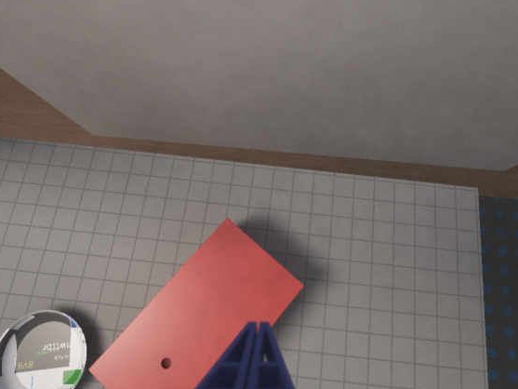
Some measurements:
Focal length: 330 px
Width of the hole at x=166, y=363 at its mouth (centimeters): 0.9 cm
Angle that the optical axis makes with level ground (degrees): 77°
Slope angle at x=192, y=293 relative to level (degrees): 0°
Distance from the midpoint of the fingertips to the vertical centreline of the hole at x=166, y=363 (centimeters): 10.0 cm
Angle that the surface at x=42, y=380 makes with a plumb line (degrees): 90°
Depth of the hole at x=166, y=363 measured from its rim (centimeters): 0.7 cm
